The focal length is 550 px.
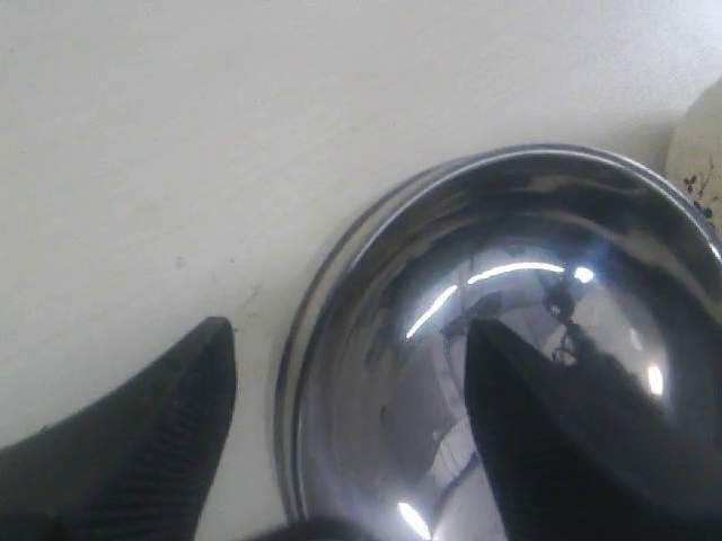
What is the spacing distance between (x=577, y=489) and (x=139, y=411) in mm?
65

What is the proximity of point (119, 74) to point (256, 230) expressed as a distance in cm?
7.1

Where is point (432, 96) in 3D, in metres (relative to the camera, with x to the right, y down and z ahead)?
(0.030, -0.061, 0.226)

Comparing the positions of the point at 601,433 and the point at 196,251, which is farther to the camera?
the point at 196,251

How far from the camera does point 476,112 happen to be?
0.23 metres

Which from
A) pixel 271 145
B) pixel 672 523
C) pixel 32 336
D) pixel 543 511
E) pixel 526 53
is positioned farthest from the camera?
pixel 526 53

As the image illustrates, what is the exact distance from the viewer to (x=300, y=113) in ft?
0.69

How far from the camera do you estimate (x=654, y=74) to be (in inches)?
10.24

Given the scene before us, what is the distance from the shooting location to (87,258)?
0.18 m

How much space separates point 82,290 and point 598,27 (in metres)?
0.24

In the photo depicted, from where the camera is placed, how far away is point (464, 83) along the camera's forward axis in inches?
9.09

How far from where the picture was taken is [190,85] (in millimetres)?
199

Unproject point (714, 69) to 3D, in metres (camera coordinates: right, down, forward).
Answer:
(0.172, -0.085, 0.271)

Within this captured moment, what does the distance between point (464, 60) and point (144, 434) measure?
0.652ft

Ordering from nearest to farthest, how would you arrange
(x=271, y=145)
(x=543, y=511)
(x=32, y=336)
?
(x=543, y=511)
(x=32, y=336)
(x=271, y=145)

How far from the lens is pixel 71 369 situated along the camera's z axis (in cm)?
18.1

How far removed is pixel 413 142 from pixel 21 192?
0.456ft

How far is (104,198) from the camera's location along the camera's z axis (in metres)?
0.19

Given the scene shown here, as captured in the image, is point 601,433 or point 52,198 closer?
point 601,433

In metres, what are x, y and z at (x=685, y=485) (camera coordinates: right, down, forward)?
(0.039, 0.029, 0.068)

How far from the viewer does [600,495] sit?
0.241 feet

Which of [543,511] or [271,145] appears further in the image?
[271,145]
